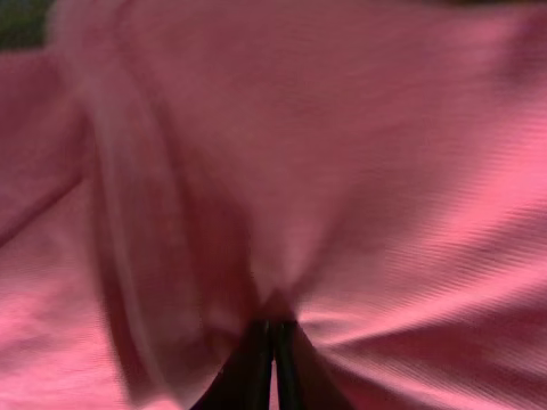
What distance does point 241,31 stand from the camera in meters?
0.08

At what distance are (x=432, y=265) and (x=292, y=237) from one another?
35 mm

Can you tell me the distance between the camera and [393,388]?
0.329 feet

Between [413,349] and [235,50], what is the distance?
8.9cm

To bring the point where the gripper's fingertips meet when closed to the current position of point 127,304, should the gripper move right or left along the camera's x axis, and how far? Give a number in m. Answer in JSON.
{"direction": "left", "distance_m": 0.042}

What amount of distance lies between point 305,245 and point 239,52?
1.92 inches

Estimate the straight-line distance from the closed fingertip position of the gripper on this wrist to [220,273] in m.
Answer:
0.02

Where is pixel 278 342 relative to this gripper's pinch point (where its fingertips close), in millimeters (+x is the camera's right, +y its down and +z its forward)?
(2, -4, -12)

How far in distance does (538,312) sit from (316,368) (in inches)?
2.58

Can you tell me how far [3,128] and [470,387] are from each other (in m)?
0.14

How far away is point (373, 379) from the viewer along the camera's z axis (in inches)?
3.95

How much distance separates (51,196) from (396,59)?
9.4cm

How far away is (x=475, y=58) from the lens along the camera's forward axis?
79 millimetres

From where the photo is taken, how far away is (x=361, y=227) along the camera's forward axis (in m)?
0.09

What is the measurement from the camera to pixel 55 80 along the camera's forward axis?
0.303 ft

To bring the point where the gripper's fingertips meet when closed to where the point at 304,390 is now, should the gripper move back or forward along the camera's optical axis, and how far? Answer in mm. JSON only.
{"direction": "back", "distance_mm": 35}

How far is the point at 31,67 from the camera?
0.301 ft

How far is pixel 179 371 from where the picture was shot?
0.11 m

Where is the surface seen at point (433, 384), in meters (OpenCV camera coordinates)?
(0.043, 0.048, 0.098)

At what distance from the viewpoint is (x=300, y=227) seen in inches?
3.70

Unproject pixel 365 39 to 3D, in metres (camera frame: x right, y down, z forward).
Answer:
(0.020, -0.036, 0.080)

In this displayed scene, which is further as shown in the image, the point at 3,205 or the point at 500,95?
the point at 3,205

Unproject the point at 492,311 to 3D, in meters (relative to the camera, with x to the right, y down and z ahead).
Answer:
(0.057, 0.028, 0.095)
